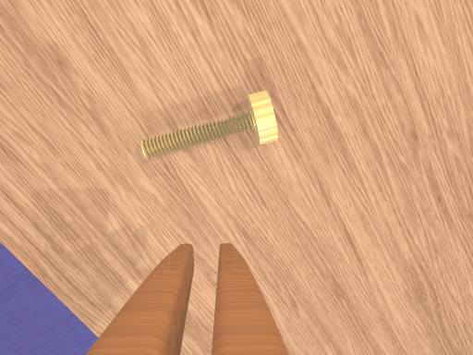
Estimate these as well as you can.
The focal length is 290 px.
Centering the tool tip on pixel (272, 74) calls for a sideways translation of 0.04 m to the right.
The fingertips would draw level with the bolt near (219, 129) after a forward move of 0.13 m.
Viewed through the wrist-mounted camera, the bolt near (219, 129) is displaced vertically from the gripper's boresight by 0.02 m up.
